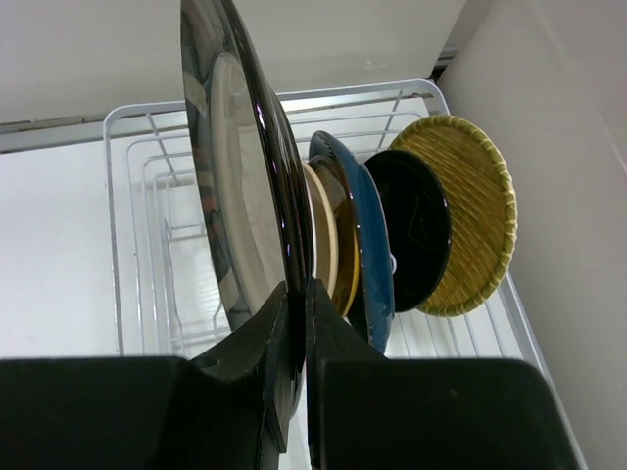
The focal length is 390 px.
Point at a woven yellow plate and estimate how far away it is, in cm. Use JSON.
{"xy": [468, 165], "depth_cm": 30.5}
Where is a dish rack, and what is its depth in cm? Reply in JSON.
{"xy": [170, 313], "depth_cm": 38.4}
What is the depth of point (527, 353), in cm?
42.3
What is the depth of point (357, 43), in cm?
45.6
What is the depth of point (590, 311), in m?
0.381
